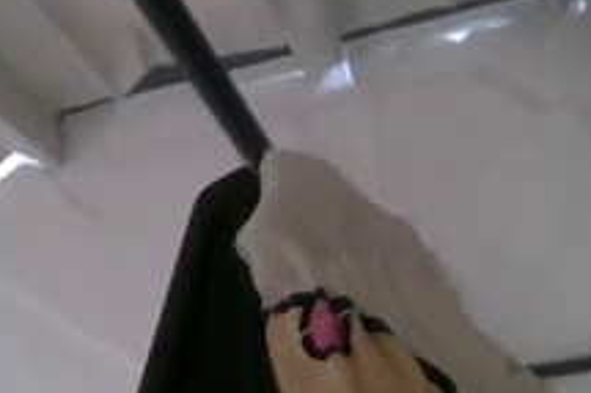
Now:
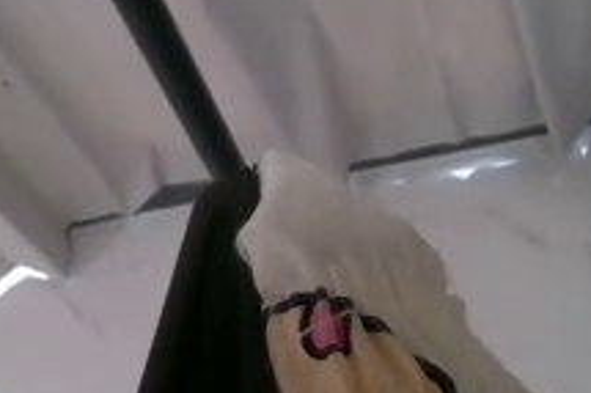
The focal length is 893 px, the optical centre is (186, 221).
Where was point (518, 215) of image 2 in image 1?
[513, 78]
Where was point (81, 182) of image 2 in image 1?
[68, 69]
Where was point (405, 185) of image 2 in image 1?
[398, 52]
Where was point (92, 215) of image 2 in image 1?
[82, 102]
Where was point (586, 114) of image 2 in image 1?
out of view
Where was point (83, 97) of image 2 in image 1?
out of view
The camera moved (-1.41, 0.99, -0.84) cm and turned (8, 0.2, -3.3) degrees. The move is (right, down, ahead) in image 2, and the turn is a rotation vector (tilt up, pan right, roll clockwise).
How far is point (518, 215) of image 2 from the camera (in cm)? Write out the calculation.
Match in image 1: (513, 78)
Lens distortion: small
Without the rotation = (513, 78) rotated by (-8, -0.2, 3.3) degrees = (510, 223)
Parallax in x = 510 - 518 = -8 px, too small to triangulate
Depth ≈ 141.7 cm
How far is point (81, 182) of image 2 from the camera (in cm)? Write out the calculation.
Match in image 1: (68, 69)
Lens distortion: small
Without the rotation = (68, 69) rotated by (-8, -0.2, 3.3) degrees = (72, 189)
Parallax in x = 72 - 81 = -9 px, too small to triangulate
Depth ≈ 163.8 cm
